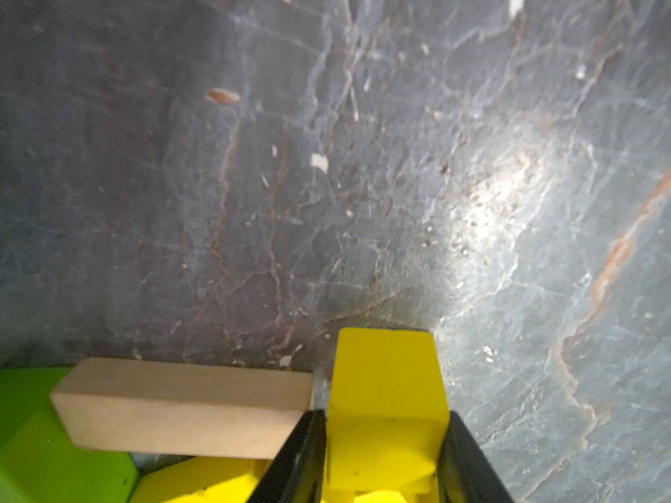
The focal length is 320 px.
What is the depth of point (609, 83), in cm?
7.1
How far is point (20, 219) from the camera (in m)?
0.080
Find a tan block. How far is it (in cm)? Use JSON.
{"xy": [127, 404], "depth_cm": 9.1}
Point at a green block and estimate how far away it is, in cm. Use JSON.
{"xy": [6, 479], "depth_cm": 8.3}
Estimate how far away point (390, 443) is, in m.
0.080
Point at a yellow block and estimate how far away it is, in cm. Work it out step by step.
Location: (388, 420)
Opposite edges: (328, 408), (448, 414)
Span in the image = sqrt((448 - 328)**2 + (414 - 408)**2) = 120 px
Actual span ~ 3.0 cm
Distance from the camera = focal length * actual span / span in the image = 320 * 3.0 / 120 = 8.0 cm
